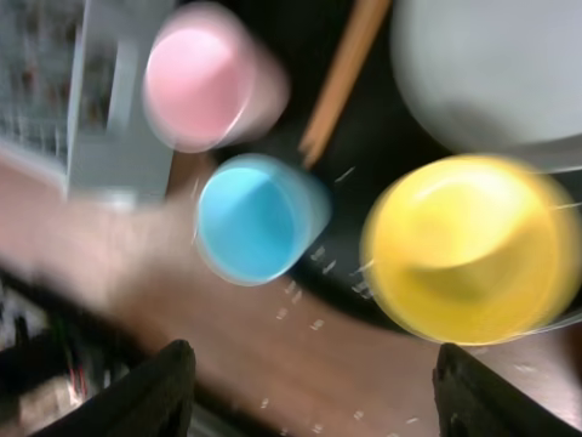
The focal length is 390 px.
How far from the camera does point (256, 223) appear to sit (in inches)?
11.72

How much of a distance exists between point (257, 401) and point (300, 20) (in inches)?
13.76

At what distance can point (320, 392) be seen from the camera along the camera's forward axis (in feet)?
1.18

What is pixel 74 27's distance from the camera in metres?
0.38

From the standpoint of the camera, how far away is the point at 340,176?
319mm

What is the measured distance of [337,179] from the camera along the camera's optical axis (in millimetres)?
321

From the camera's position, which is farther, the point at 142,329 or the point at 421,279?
the point at 142,329

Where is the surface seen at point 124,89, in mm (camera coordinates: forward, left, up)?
(302, 125, 97)

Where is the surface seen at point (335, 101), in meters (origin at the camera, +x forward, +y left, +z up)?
(0.307, -0.035, 0.092)

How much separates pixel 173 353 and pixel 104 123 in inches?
10.28

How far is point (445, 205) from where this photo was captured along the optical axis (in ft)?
0.93

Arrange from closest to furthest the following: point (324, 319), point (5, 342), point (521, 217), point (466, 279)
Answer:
point (521, 217), point (466, 279), point (324, 319), point (5, 342)

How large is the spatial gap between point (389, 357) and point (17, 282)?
45.7 centimetres

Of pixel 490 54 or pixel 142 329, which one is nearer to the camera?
pixel 490 54

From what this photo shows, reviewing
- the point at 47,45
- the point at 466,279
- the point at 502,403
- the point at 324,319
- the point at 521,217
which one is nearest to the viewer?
the point at 502,403

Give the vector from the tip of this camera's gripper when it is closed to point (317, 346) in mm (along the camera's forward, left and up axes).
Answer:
(261, -19, -81)

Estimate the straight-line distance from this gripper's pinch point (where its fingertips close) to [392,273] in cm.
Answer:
20.3

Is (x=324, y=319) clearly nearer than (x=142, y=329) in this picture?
Yes

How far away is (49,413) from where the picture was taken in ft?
1.42

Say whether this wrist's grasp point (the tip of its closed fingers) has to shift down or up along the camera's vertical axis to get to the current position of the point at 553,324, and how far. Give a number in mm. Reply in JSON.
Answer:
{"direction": "down", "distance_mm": 42}

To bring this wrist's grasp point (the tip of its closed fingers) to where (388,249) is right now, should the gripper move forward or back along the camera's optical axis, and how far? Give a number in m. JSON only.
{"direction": "forward", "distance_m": 0.190}

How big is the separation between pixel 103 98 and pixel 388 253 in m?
0.24

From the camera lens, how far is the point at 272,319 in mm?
370

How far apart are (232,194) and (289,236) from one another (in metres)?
0.05

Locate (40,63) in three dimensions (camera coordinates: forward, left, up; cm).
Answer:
(40.1, 24.8, 15.4)

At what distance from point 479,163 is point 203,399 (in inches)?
13.98

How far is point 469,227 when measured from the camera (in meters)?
0.28
